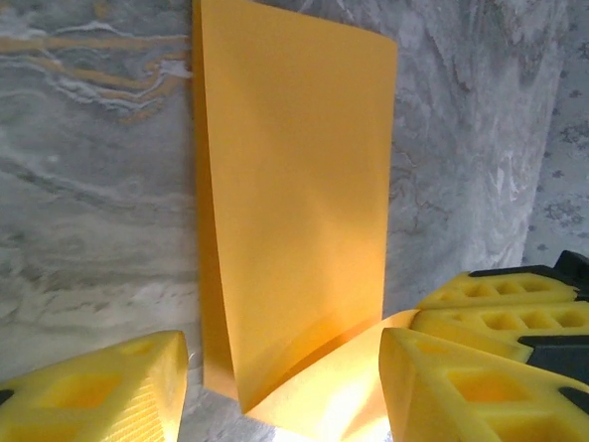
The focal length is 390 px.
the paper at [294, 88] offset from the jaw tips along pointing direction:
5 cm
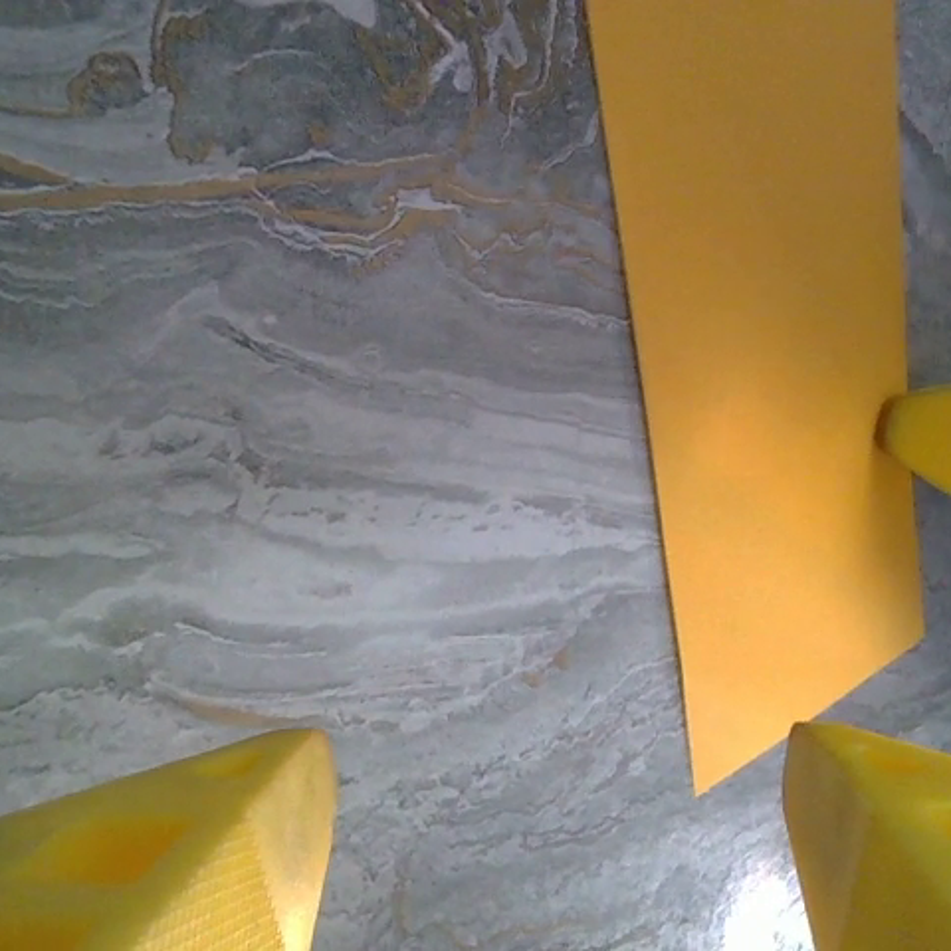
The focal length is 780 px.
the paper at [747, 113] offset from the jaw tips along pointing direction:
12 cm
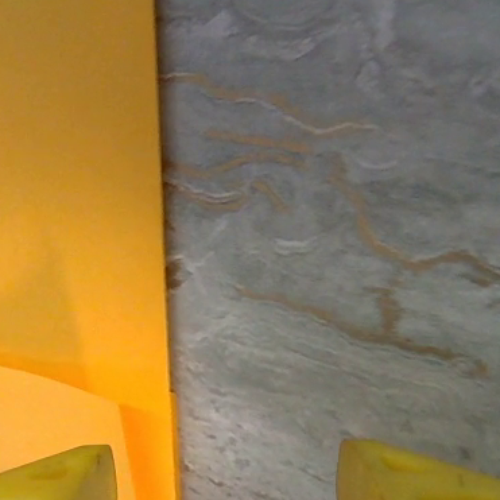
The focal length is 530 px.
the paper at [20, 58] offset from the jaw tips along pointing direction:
7 cm
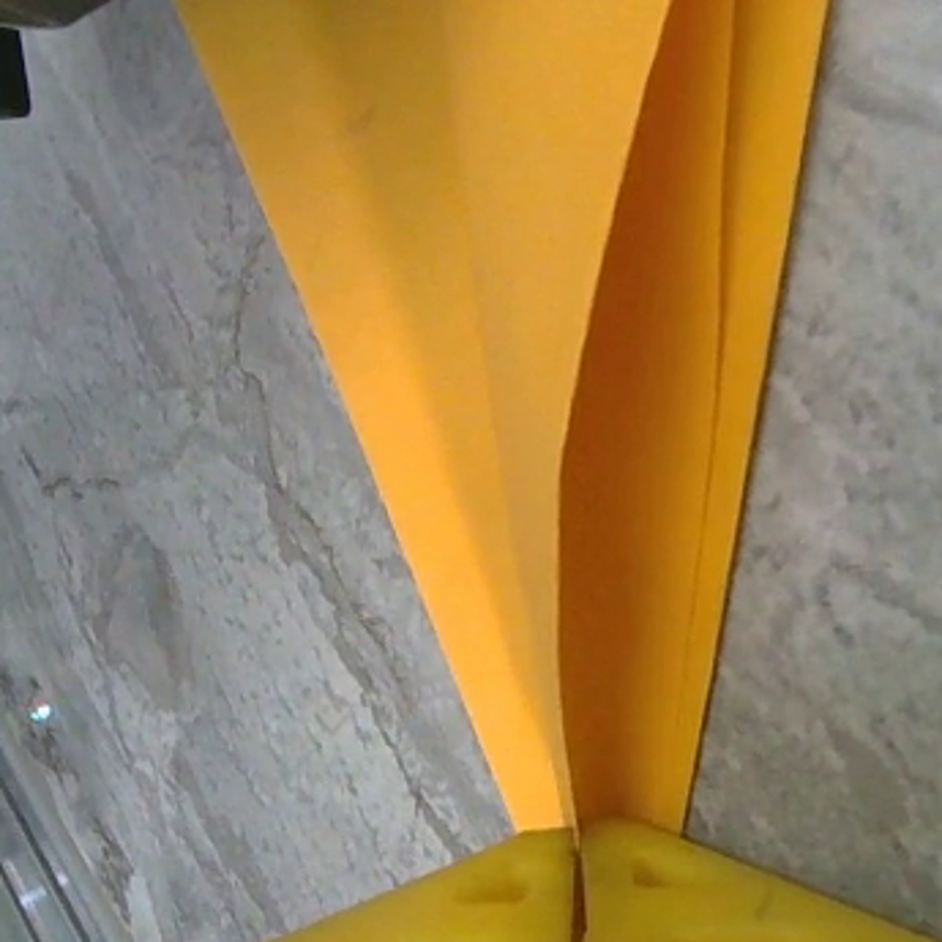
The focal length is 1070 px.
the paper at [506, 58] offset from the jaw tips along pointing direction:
2 cm
